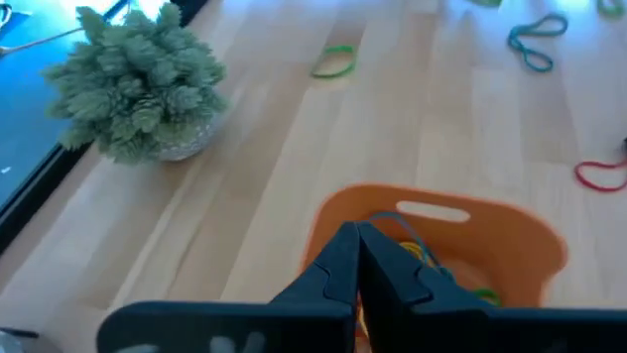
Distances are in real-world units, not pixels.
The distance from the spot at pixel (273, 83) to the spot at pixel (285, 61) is 4.4 centimetres.
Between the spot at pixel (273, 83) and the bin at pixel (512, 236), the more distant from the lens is the spot at pixel (273, 83).
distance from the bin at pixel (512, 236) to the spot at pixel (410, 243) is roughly 7.1 centimetres
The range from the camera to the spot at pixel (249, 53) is 45.3 centimetres.
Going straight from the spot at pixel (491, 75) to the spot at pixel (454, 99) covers 5.9 centimetres.
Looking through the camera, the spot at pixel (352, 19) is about 46.6 centimetres away.
